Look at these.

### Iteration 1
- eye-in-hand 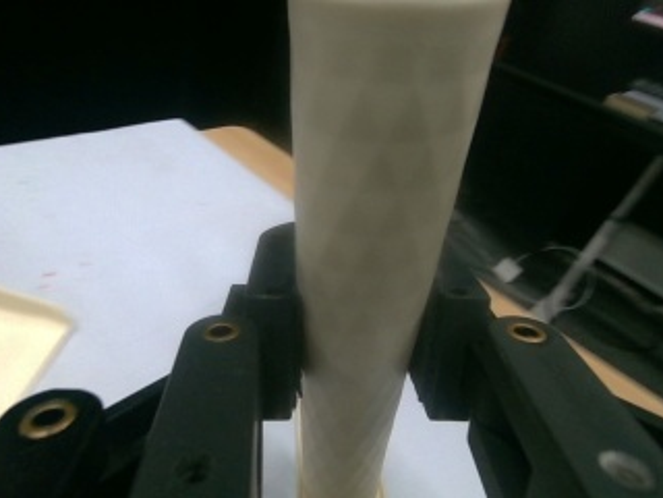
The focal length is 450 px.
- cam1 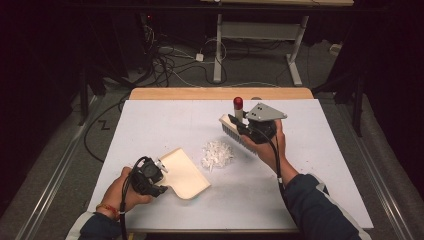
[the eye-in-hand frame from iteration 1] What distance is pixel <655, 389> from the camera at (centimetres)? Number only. 140.0

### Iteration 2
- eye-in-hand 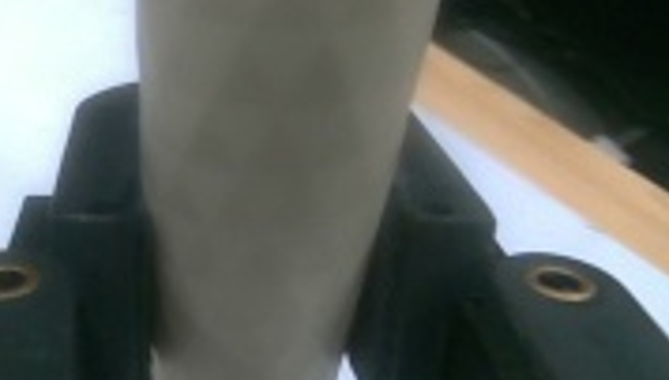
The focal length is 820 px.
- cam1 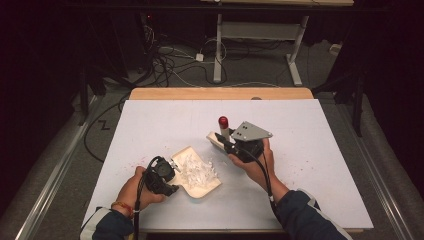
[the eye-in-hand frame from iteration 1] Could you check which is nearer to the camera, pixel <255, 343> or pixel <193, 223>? pixel <255, 343>
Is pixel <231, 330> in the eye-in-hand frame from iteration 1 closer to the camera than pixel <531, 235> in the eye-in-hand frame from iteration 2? yep
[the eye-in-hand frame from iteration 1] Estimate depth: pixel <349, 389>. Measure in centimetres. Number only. 8.6
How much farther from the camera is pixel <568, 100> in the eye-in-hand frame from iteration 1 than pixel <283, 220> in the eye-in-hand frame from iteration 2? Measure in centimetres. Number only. 82.2
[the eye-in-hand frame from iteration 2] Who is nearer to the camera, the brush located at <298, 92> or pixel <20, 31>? brush located at <298, 92>
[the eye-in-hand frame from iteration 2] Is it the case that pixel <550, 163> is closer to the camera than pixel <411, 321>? nope
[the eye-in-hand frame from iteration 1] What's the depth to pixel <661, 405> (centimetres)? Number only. 37.6
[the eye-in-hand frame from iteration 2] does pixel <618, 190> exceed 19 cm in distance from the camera yep
